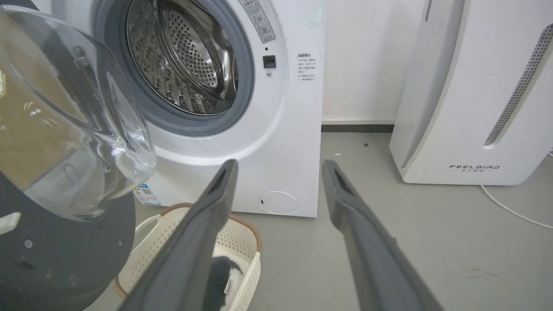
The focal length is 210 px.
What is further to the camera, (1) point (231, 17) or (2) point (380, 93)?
(2) point (380, 93)

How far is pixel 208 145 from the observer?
1.798 feet

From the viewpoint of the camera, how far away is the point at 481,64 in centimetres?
45.3

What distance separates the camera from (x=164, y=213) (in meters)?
0.56

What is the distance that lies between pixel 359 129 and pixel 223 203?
3.361 ft

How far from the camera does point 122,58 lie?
479 millimetres

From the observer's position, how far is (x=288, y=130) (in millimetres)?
461

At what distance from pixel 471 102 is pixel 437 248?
39.1cm

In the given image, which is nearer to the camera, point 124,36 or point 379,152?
point 124,36

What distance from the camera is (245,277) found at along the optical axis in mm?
399

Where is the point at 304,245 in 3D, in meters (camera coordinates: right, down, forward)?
(0.084, 0.265, 0.617)

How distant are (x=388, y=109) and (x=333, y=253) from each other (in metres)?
0.68

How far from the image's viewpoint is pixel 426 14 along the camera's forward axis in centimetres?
55.5

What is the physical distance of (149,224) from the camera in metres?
0.57

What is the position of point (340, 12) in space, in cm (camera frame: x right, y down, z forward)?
(23.3, -50.5, 75.2)

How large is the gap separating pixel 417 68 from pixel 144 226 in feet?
2.90

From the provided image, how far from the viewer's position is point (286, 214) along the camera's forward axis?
657 millimetres

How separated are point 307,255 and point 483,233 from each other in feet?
1.65

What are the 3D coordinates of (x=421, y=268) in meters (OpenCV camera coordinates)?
(0.375, 0.296, 0.535)

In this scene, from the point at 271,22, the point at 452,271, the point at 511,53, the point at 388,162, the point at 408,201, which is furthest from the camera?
the point at 388,162

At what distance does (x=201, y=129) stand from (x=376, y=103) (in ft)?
2.50

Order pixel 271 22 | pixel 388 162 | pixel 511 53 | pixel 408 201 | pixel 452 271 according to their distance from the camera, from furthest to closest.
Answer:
pixel 388 162
pixel 408 201
pixel 452 271
pixel 511 53
pixel 271 22

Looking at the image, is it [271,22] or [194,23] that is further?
[194,23]
